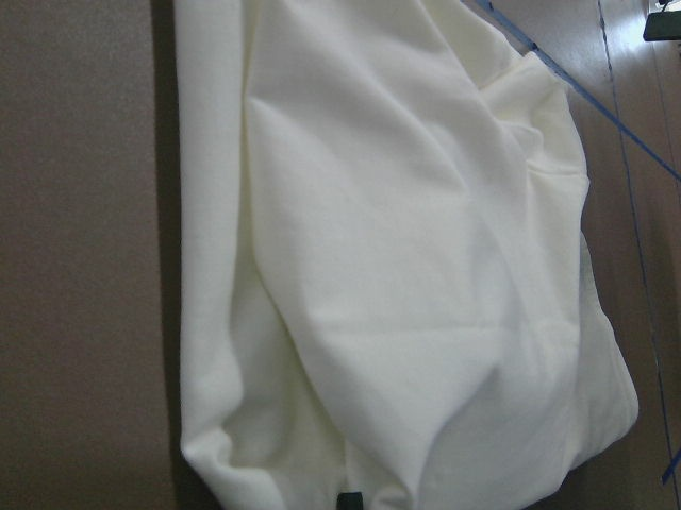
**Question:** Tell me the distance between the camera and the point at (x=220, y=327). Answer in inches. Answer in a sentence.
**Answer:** It's roughly 5.5 inches from the lens.

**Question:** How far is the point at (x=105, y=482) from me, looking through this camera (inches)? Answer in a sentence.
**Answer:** I'd say 4.5 inches.

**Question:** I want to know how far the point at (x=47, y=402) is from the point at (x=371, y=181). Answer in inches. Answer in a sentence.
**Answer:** My estimate is 4.4 inches.

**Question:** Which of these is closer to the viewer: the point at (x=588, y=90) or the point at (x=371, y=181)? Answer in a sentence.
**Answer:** That would be the point at (x=371, y=181).

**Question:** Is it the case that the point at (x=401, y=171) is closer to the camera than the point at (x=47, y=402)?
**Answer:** no

